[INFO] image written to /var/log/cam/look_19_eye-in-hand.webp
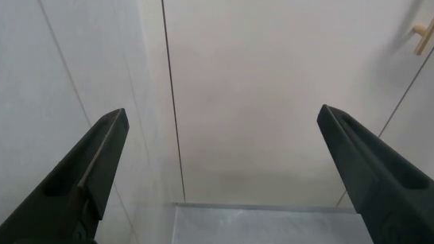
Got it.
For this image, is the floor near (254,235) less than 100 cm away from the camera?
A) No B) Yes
B)
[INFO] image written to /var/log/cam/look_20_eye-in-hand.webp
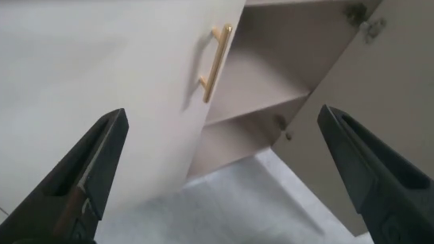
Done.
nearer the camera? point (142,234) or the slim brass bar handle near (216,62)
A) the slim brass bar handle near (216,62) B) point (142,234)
A)
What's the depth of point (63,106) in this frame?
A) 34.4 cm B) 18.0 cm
A)
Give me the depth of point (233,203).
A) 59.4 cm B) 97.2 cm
B)
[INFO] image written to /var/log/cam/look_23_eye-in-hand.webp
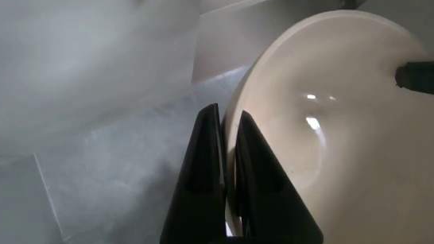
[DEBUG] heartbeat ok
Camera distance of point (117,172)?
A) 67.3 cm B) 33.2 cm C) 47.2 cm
A)
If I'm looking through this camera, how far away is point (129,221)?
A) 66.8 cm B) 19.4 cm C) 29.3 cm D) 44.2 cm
A)
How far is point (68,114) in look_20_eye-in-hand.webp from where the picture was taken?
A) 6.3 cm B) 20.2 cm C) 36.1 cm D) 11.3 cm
C)
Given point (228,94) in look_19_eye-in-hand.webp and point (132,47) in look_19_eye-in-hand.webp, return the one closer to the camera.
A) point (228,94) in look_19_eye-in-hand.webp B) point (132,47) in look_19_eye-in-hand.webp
B)
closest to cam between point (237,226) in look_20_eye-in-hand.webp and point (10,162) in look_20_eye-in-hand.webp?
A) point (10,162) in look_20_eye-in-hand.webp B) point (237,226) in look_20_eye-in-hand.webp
A)
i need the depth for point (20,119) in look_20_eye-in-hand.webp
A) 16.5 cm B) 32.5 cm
B)
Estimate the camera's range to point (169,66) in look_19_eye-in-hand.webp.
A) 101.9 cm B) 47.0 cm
B)
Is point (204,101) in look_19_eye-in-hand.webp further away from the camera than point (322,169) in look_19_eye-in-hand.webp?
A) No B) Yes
A)
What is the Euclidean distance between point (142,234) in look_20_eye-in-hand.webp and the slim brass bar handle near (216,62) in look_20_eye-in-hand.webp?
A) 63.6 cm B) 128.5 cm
A)
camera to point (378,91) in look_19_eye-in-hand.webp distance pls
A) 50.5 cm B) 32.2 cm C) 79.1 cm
A)
